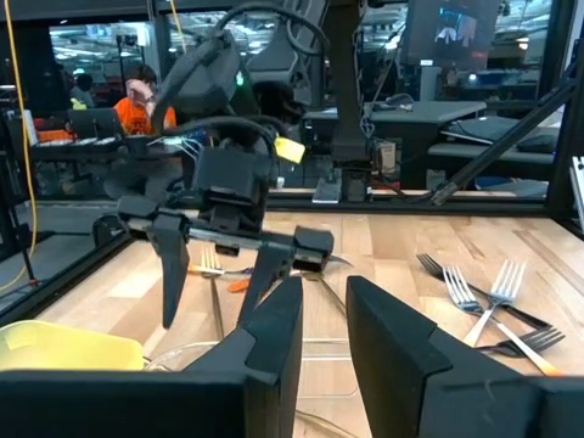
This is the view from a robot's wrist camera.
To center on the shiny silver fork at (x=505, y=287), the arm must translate right.
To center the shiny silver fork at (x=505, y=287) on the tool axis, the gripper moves 9.8in to the right and 6.9in down.
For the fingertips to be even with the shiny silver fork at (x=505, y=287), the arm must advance 12.4in.
